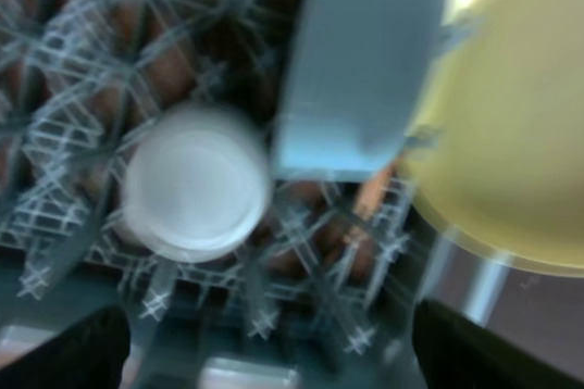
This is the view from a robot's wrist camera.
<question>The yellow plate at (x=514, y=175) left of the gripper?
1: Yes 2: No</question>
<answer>2</answer>
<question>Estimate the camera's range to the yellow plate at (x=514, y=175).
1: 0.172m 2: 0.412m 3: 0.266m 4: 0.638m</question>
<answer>1</answer>
